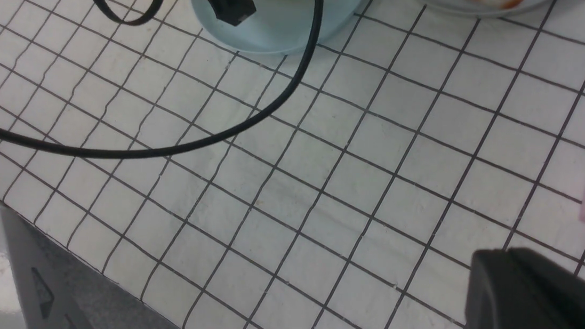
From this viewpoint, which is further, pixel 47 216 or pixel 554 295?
pixel 47 216

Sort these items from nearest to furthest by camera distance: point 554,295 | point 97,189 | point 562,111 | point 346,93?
point 554,295 → point 562,111 → point 346,93 → point 97,189

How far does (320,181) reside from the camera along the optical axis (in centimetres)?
40.7

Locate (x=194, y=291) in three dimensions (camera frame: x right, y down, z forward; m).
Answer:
(-0.082, 0.107, 0.410)

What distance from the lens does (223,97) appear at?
0.46 m

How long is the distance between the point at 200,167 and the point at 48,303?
247mm

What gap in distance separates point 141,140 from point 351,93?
207 millimetres

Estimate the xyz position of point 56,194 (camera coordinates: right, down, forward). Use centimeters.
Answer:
(-22.9, 2.9, 48.3)

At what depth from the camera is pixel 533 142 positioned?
367mm

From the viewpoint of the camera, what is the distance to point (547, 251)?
34.0 cm

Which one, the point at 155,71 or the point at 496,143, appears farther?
the point at 155,71

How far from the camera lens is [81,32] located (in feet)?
1.78

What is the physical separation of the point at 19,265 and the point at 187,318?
0.698ft

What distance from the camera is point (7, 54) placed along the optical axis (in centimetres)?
56.4

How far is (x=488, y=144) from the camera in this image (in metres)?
0.38

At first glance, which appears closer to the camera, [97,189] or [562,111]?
[562,111]

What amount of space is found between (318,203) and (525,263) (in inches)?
12.03

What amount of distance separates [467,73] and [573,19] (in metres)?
0.09

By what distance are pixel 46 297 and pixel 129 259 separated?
0.529 feet

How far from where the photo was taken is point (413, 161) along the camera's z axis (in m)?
0.39

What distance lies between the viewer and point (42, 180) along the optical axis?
49.3 cm

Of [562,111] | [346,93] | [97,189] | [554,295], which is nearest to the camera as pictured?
[554,295]

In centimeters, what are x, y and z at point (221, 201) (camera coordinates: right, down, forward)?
(-6.3, 3.3, 42.8)
